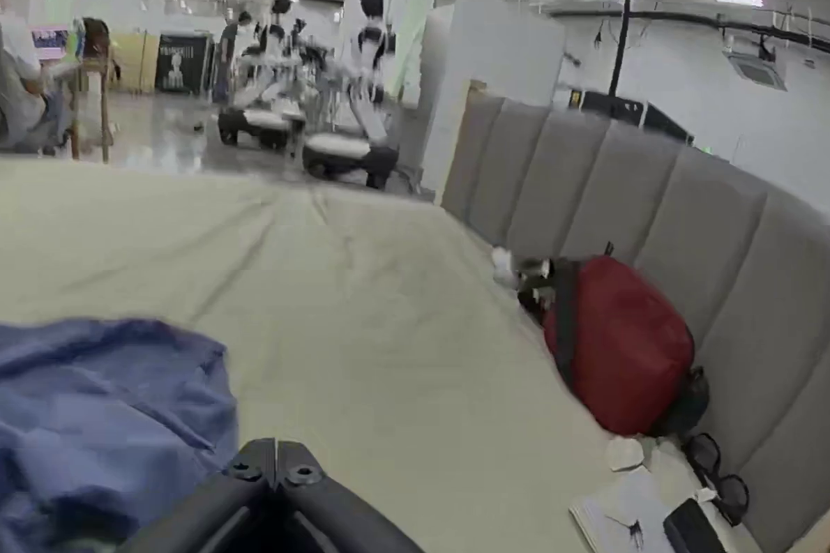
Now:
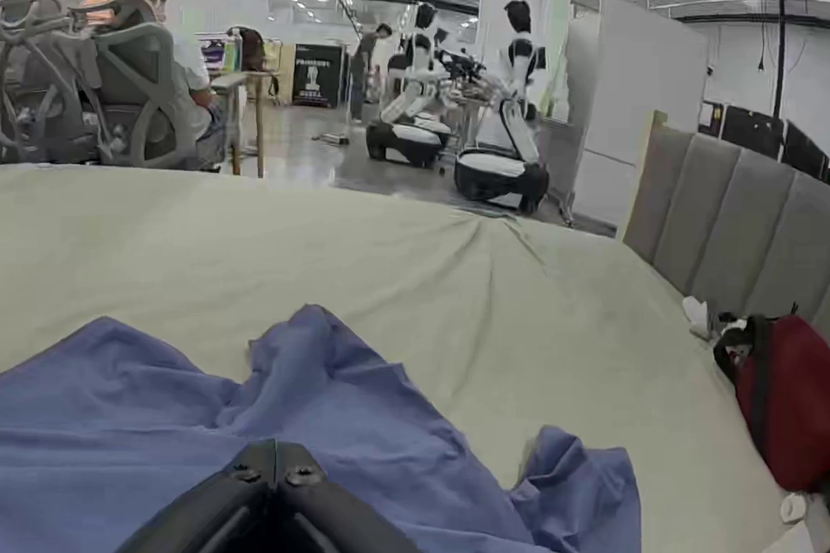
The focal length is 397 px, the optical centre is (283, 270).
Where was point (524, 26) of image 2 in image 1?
[376, 14]
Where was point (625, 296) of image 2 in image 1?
[422, 253]
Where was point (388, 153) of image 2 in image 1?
[239, 137]
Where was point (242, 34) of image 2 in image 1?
[86, 24]
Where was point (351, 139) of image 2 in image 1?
[206, 125]
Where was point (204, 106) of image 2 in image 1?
[38, 94]
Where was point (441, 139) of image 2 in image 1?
[294, 123]
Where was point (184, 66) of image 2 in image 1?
[14, 56]
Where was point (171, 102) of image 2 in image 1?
[2, 92]
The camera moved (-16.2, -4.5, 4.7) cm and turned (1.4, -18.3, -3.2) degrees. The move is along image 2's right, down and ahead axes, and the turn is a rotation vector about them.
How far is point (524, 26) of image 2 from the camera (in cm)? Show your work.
Match in image 1: (376, 14)
Lens distortion: too large to triangulate
Depth by eye ≈ 213.8 cm
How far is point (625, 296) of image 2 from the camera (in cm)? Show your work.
Match in image 1: (422, 253)
Lens distortion: too large to triangulate
Depth by eye ≈ 56.4 cm
